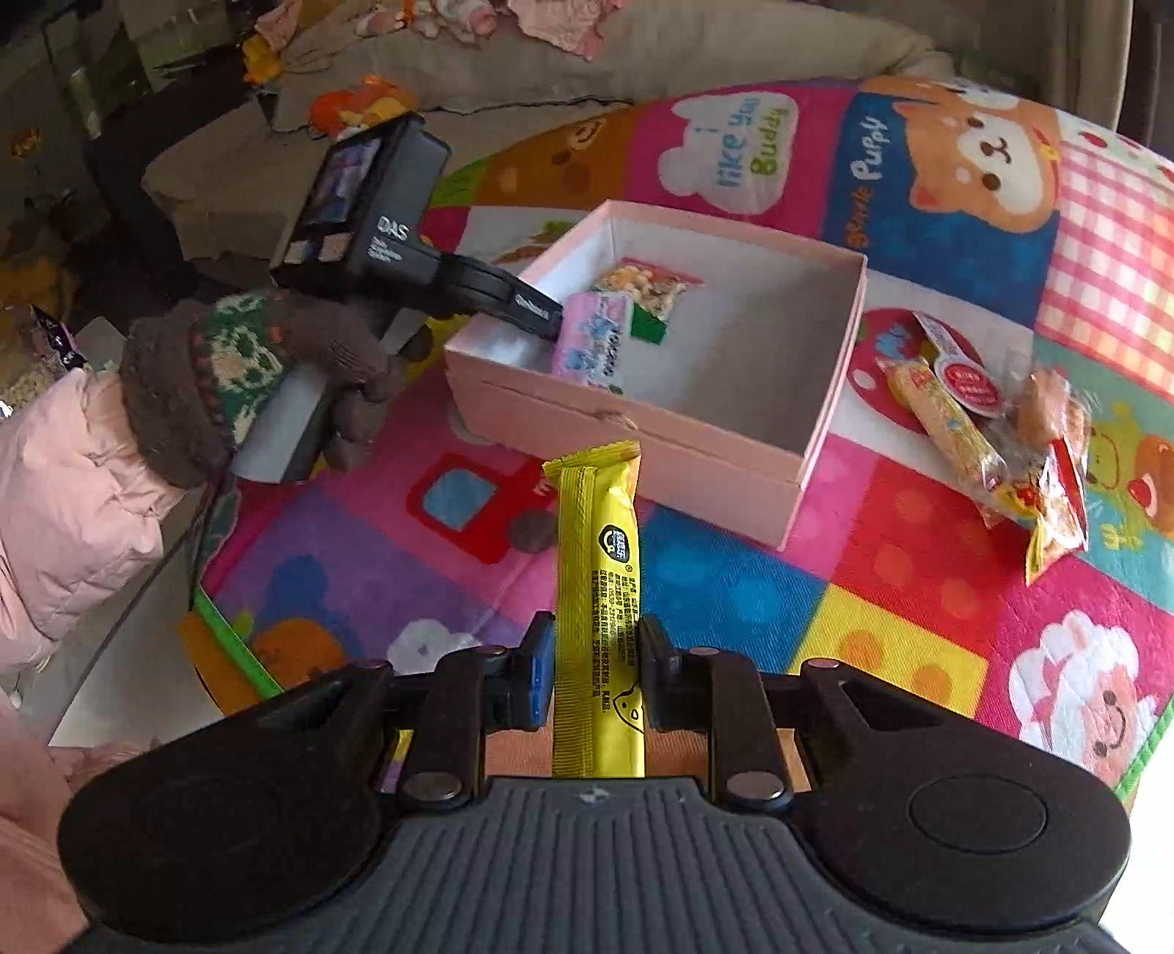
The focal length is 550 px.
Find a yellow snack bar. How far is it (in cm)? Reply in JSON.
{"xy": [599, 587], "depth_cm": 13.0}
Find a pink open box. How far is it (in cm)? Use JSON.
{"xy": [734, 456], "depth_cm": 23.2}
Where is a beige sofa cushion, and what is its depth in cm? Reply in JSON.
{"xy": [660, 52], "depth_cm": 84.3}
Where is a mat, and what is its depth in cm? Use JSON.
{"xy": [880, 587], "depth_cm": 24.7}
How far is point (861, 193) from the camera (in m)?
0.360
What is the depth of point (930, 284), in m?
0.359
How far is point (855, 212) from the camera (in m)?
0.371
